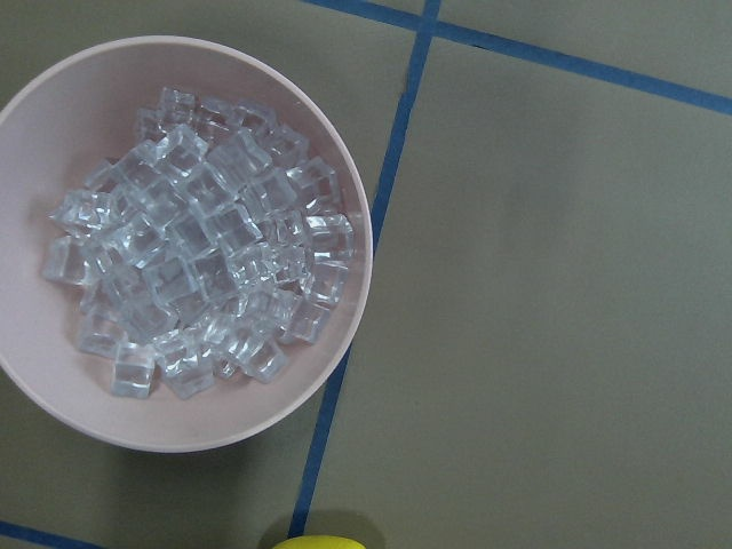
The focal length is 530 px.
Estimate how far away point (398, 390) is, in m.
0.358
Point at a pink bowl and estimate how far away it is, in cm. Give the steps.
Location: (70, 119)
Edges: (185, 38), (185, 451)
Apparent size = 451 - 38 = 413 px
Actual size ≈ 20.0 cm
Distance = focal length · actual size / apparent size = 530 · 20.0 / 413 = 25.7 cm
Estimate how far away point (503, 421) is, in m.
0.360
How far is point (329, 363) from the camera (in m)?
0.262
